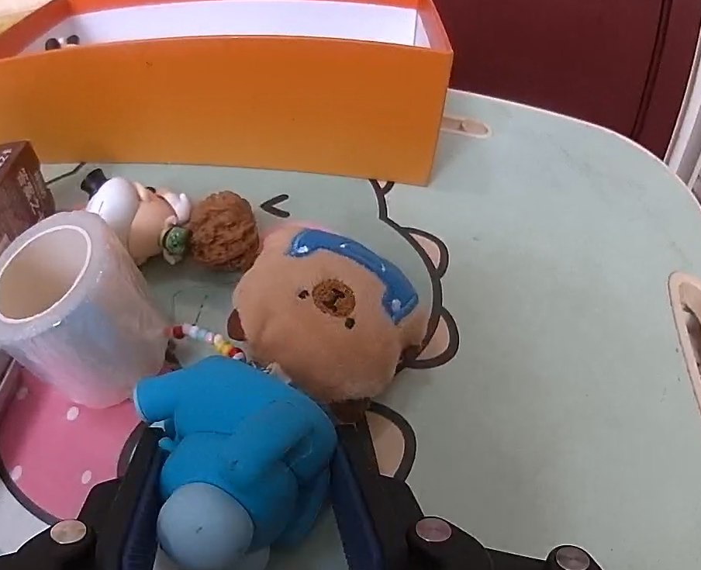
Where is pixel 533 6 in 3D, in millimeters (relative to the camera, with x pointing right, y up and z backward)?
(290, 404, -586)

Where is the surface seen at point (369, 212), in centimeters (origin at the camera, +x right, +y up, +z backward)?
(0.8, 3.0, -19.9)

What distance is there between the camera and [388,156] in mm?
203

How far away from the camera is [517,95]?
2.249ft

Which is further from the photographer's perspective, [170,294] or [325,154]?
[325,154]

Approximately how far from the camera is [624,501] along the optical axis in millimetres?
123

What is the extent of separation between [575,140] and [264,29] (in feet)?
0.675

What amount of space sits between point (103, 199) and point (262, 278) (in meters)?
0.067

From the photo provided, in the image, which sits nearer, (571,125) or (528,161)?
(528,161)

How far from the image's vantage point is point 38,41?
0.227m

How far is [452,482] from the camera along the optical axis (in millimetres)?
124

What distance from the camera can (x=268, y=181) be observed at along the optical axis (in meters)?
0.207

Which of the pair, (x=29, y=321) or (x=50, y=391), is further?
(x=50, y=391)

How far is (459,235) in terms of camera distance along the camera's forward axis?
0.195 meters

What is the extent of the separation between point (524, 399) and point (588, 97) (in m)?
0.687

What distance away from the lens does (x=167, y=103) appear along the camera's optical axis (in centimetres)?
18.5

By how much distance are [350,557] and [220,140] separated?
17.5cm
